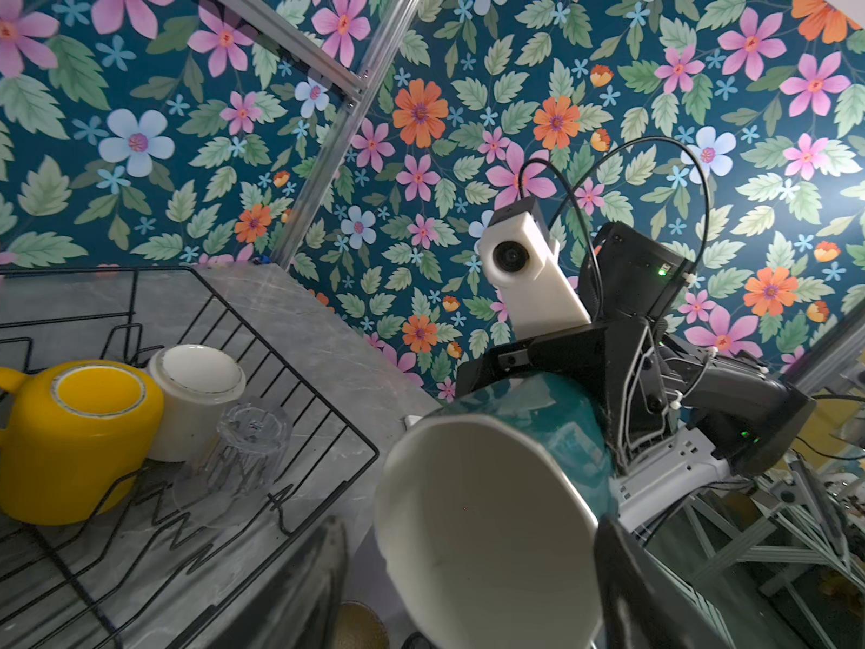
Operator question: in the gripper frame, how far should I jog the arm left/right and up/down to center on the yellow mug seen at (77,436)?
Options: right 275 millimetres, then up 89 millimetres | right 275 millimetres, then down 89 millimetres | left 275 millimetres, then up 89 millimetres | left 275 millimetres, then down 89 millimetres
left 275 millimetres, then down 89 millimetres
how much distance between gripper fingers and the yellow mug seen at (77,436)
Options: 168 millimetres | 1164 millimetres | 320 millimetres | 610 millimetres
320 millimetres
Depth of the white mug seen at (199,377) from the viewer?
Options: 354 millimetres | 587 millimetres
354 millimetres
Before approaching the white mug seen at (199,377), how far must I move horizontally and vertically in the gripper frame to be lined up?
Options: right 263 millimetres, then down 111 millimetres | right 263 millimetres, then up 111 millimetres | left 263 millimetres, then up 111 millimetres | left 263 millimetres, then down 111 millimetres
left 263 millimetres, then down 111 millimetres
